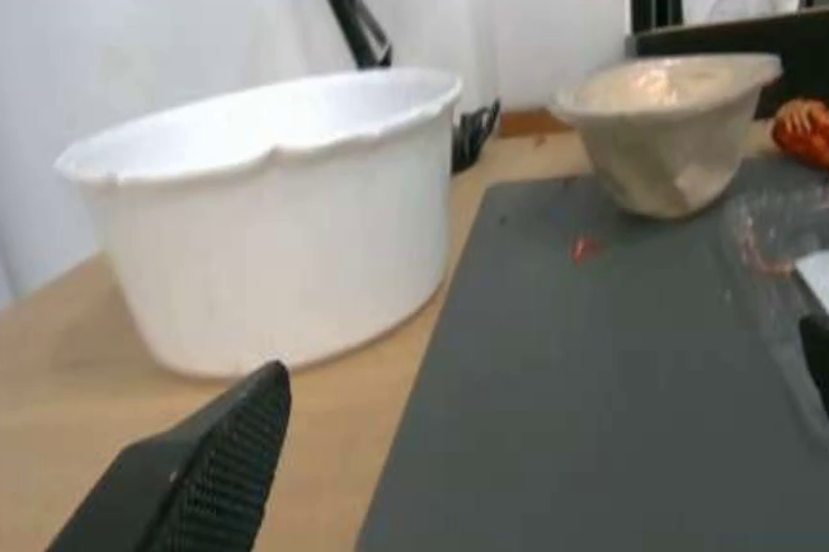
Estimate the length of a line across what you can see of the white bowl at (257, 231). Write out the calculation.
Real size ≈ 18.0 cm
Edges: (111, 264), (449, 188)
Apparent size = √((449 − 111)² + (264 − 188)²) = 346 px
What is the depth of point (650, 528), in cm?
20.5
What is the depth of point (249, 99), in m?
0.464
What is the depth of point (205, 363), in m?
0.323
